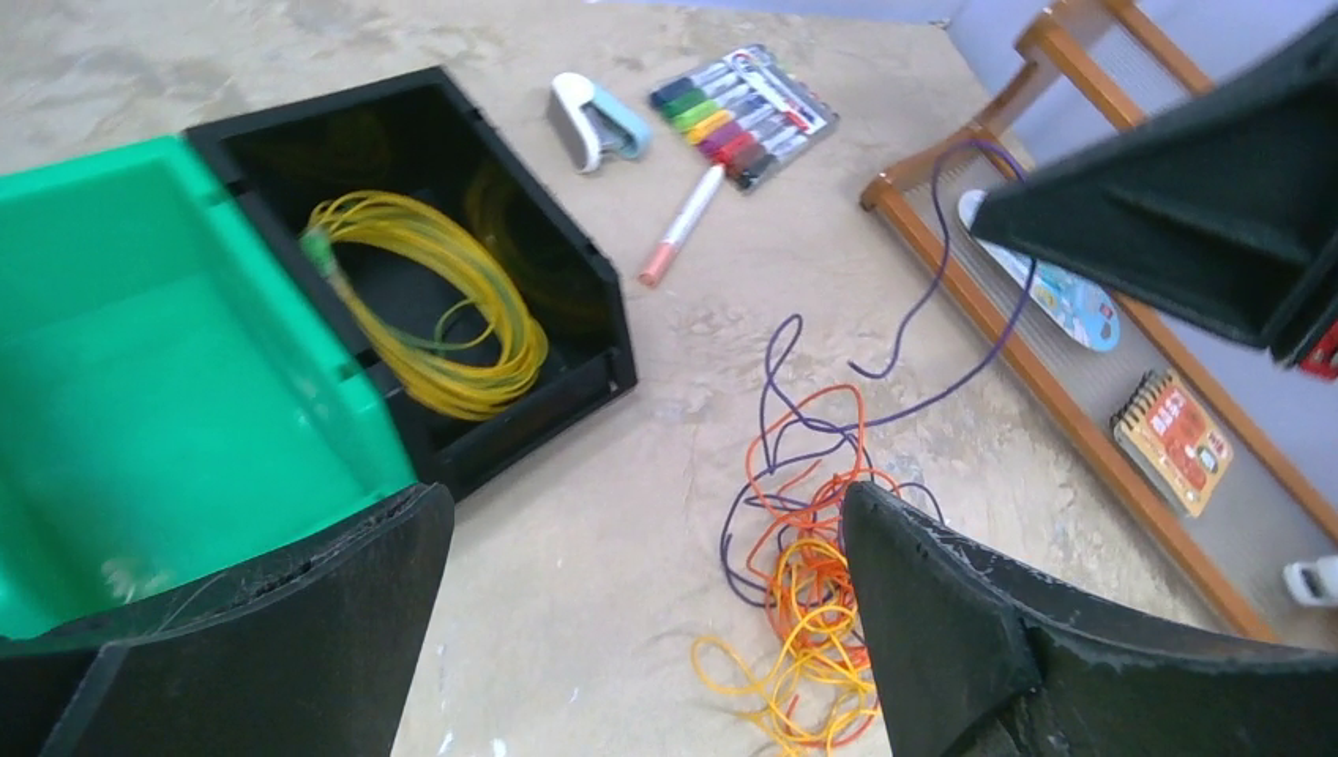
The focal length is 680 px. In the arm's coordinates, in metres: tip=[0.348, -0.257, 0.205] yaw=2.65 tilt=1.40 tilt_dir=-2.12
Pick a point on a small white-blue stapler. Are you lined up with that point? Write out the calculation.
Small white-blue stapler: pixel (597, 126)
Spot straight below the gripper: (515, 653)
Gap right in the picture ~ 0.006 m
Gap up in the picture ~ 0.314 m
Picture right, in the arm's axes = (cos(yaw), sin(yaw)) = (cos(2.65), sin(2.65)) = (-0.882, 0.472)
Picture up, in the arm's axes = (-sin(yaw), cos(yaw)) = (-0.472, -0.882)
Move = gap right * picture right + gap up * picture up = 0.006 * (-0.882, 0.472) + 0.314 * (-0.472, -0.882) = (-0.153, -0.274) m
Target = tip + move = (0.348, -0.257) + (-0.153, -0.274) = (0.195, -0.531) m
Length of the move = sqrt((-0.153)**2 + (-0.274)**2) = 0.314 m
Lined up (within 0.02 m)? 0.314 >= 0.02, so no
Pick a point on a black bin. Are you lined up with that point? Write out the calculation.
Black bin: pixel (392, 134)
Spot straight below the gripper: (515, 653)
Gap right in the picture ~ -0.100 m
Gap up in the picture ~ 0.225 m
Picture right, in the arm's axes = (cos(yaw), sin(yaw)) = (cos(2.65), sin(2.65)) = (-0.882, 0.472)
Picture up, in the arm's axes = (-sin(yaw), cos(yaw)) = (-0.472, -0.882)
Move = gap right * picture right + gap up * picture up = -0.100 * (-0.882, 0.472) + 0.225 * (-0.472, -0.882) = (-0.018, -0.246) m
Target = tip + move = (0.348, -0.257) + (-0.018, -0.246) = (0.330, -0.503) m
Length of the move = sqrt((-0.018)**2 + (-0.246)**2) = 0.247 m
Lined up (within 0.02 m)? 0.247 >= 0.02, so no
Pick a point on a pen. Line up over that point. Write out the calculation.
Pen: pixel (666, 251)
Spot straight below the gripper: (515, 653)
Gap right in the picture ~ 0.060 m
Gap up in the picture ~ 0.237 m
Picture right, in the arm's axes = (cos(yaw), sin(yaw)) = (cos(2.65), sin(2.65)) = (-0.882, 0.472)
Picture up, in the arm's axes = (-sin(yaw), cos(yaw)) = (-0.472, -0.882)
Move = gap right * picture right + gap up * picture up = 0.060 * (-0.882, 0.472) + 0.237 * (-0.472, -0.882) = (-0.165, -0.181) m
Target = tip + move = (0.348, -0.257) + (-0.165, -0.181) = (0.183, -0.438) m
Length of the move = sqrt((-0.165)**2 + (-0.181)**2) = 0.245 m
Already lined up (within 0.02 m)? 0.245 >= 0.02, so no
